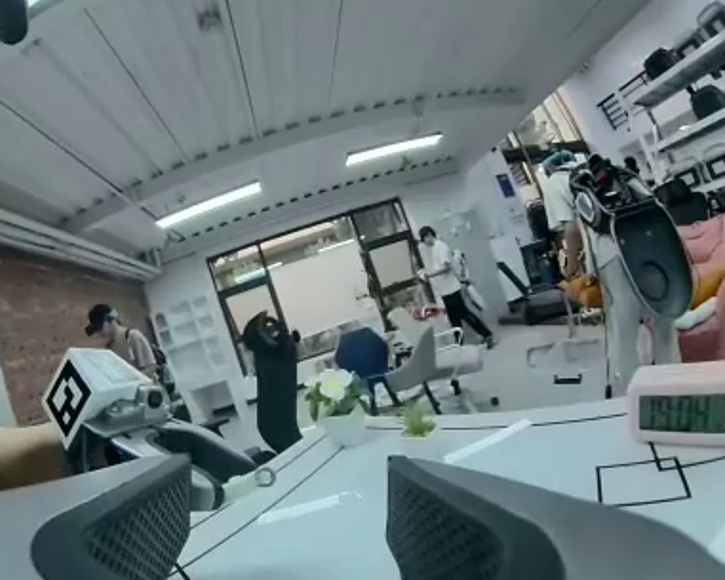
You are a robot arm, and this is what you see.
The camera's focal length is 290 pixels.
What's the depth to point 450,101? It's 3118 mm away.
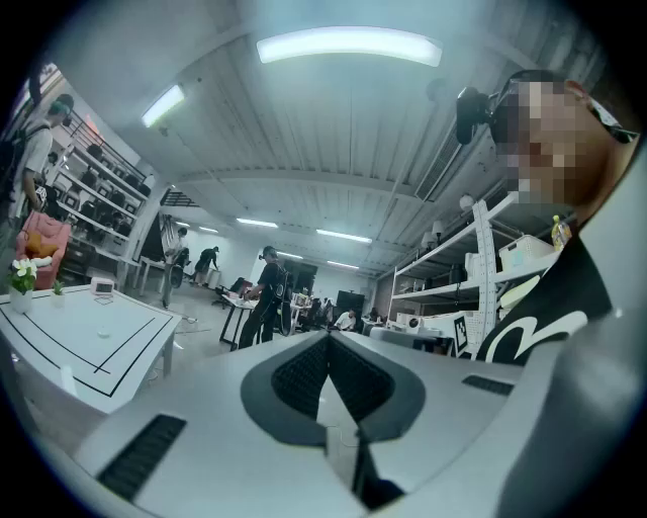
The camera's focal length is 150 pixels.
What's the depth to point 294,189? It's 2703 mm away.
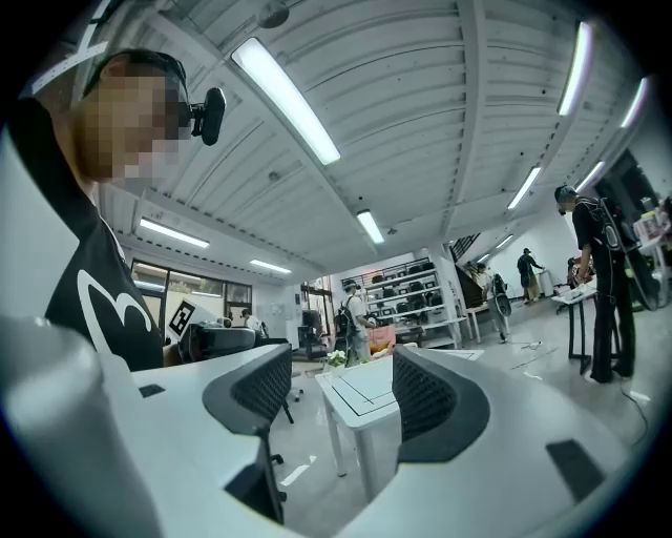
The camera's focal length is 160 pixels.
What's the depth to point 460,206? It's 2686 mm away.
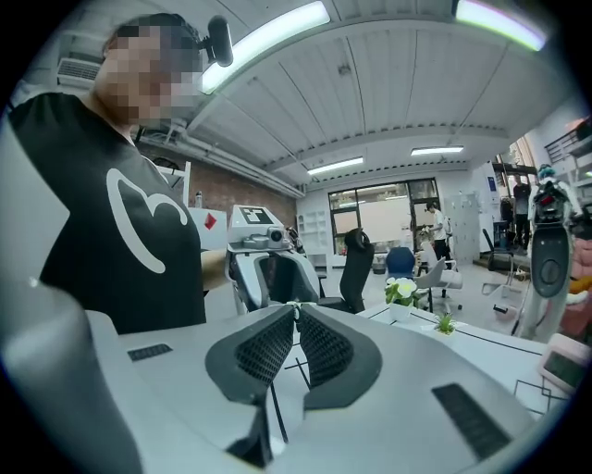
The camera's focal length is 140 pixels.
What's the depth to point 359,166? It's 3343 mm away.
